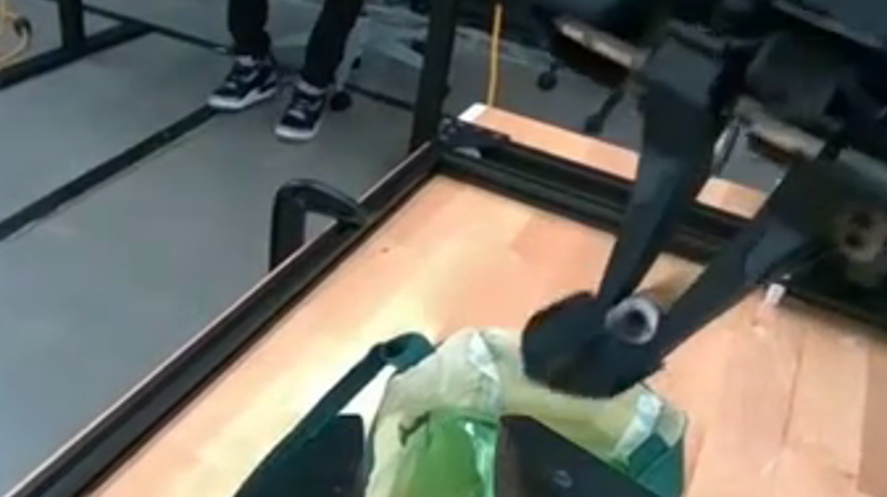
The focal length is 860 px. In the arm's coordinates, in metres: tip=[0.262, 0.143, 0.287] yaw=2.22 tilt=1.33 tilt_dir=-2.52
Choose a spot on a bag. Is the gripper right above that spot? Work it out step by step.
Bag: pixel (482, 377)
Spot straight below the gripper: below the image
Offset right in the image ≈ 0.061 m
Offset up in the image ≈ 0.193 m
Image right, in the arm's axes = (cos(yaw), sin(yaw)) = (cos(2.22), sin(2.22)) = (-0.605, 0.797)
Image up, in the arm's axes = (-sin(yaw), cos(yaw)) = (-0.797, -0.605)
Move = offset right × image right + offset up × image up = 0.061 × (-0.605, 0.797) + 0.193 × (-0.797, -0.605) = (-0.191, -0.068) m
Goal = tip + move = (0.262, 0.143) + (-0.191, -0.068) = (0.071, 0.075) m
Length of the move = √((-0.191)² + (-0.068)²) = 0.203 m
Lined up (within 0.02 m)? 0.203 ≥ 0.02, so no
